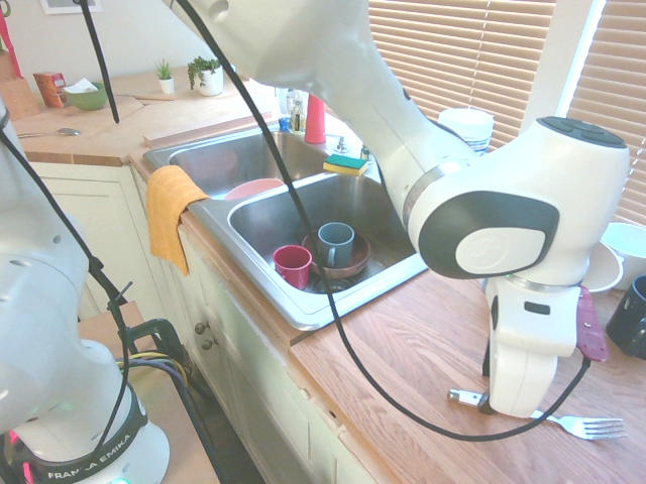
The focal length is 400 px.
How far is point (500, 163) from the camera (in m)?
0.305
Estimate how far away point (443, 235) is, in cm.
30.4
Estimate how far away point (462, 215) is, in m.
0.294
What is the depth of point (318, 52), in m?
0.241
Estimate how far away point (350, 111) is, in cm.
35.9
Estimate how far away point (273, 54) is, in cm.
23.0
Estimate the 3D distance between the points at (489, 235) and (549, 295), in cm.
10.8
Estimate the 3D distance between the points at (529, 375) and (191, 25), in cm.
37.0
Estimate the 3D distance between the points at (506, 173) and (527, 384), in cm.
18.7
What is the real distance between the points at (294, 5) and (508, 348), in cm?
31.8
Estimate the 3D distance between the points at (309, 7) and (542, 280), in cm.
28.9
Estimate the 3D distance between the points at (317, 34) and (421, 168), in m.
0.159
